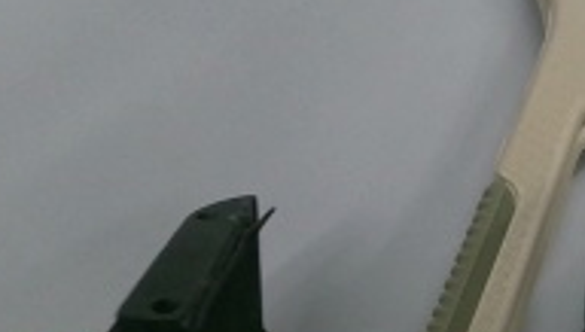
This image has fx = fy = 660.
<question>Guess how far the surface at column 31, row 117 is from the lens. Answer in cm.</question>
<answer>About 14.3 centimeters</answer>
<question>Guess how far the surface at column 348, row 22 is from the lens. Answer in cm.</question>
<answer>About 14.3 centimeters</answer>
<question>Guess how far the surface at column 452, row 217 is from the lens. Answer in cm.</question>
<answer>About 12.3 centimeters</answer>
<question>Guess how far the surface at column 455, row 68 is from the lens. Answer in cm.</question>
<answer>About 13.5 centimeters</answer>
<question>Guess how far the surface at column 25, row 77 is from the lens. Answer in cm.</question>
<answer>About 14.7 centimeters</answer>
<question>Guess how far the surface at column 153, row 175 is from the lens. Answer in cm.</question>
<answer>About 13.5 centimeters</answer>
